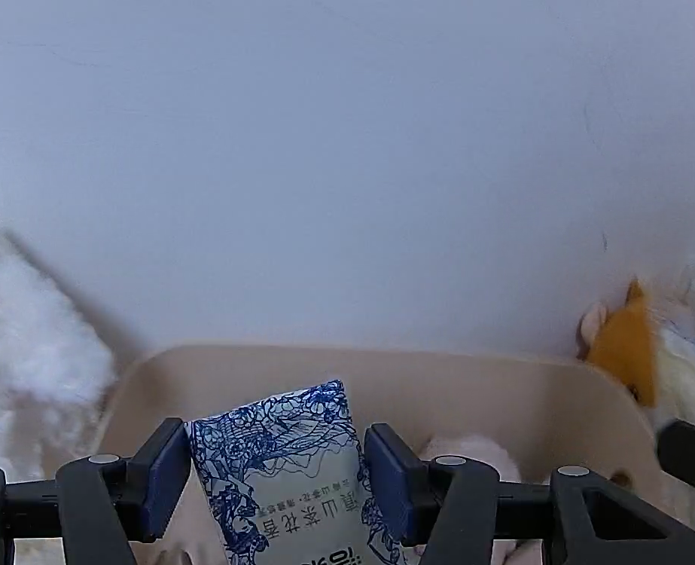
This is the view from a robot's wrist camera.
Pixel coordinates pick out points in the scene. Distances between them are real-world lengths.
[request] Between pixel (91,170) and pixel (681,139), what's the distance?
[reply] 32.8cm
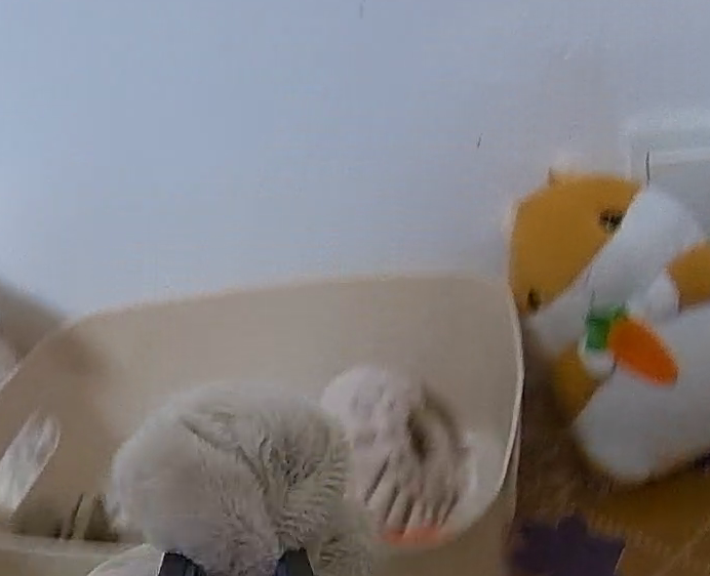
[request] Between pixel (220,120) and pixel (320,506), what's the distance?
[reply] 34.3cm
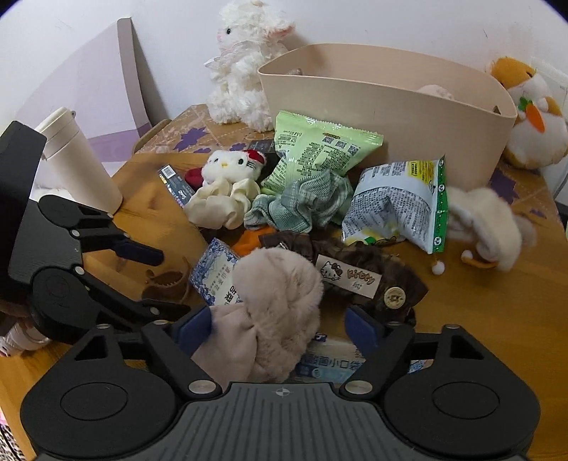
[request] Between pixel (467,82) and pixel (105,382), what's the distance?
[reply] 47.2cm
